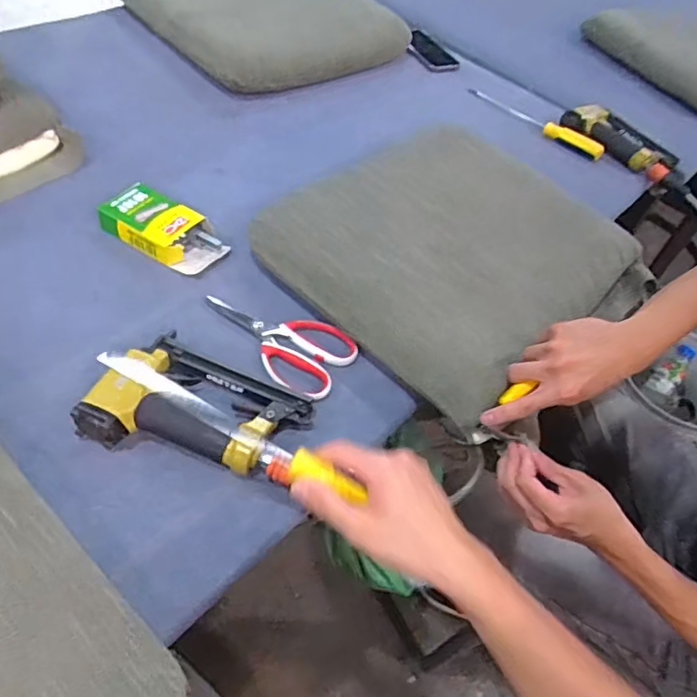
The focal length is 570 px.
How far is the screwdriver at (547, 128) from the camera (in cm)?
114.3
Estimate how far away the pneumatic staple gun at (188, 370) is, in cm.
56.2
